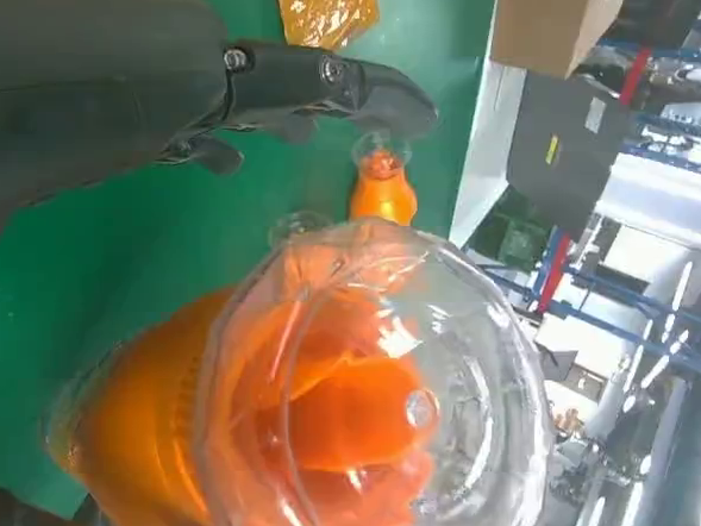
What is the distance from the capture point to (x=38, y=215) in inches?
10.83

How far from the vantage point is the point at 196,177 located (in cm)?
37.2

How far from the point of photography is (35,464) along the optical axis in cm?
32.6

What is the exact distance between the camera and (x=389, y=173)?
0.535 m
